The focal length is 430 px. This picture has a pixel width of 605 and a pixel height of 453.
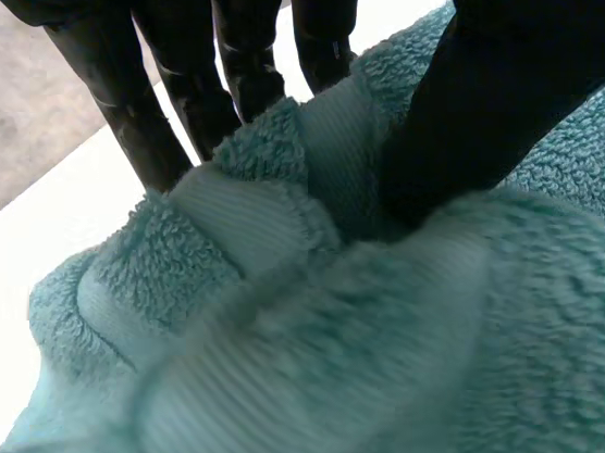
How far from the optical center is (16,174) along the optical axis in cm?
54.8

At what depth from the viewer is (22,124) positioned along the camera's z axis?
1.828 feet

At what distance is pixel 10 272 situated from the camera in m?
0.381

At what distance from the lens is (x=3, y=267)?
39.4cm

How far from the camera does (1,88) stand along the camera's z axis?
542 mm

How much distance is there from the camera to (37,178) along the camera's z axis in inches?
22.31

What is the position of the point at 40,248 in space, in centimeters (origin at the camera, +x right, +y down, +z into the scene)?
(-24.3, 2.0, 39.7)

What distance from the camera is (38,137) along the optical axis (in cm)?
57.3

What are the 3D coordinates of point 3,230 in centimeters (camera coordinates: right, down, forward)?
(-32.6, 0.5, 46.7)

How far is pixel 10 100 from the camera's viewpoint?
21.62 inches

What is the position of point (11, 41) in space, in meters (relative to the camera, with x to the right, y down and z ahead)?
(-0.374, -0.238, 0.556)

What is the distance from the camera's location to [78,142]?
0.615 metres
